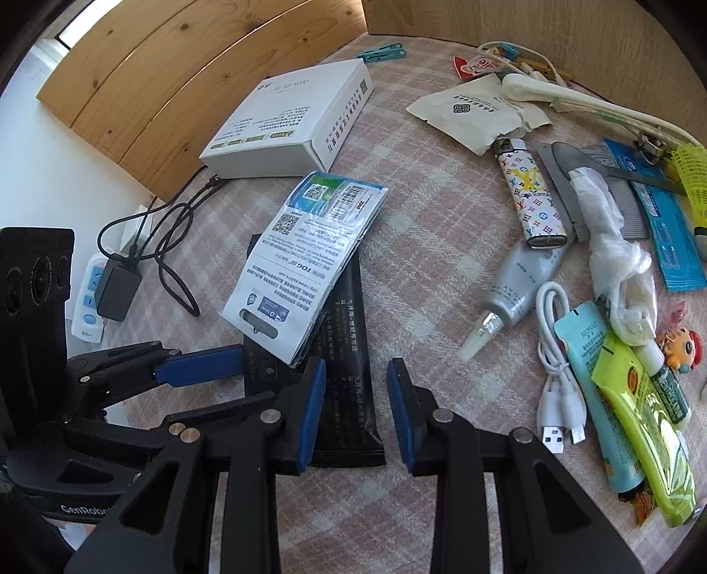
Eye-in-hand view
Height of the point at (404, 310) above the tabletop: 0 mm
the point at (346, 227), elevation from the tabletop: 20 mm
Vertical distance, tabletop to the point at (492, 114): 18 mm
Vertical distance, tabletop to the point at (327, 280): 21 mm
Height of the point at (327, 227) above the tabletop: 21 mm
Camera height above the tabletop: 131 mm
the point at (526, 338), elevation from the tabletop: 0 mm
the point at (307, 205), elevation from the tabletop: 22 mm
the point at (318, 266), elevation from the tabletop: 21 mm
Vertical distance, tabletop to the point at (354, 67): 35 mm
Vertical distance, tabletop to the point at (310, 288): 21 mm
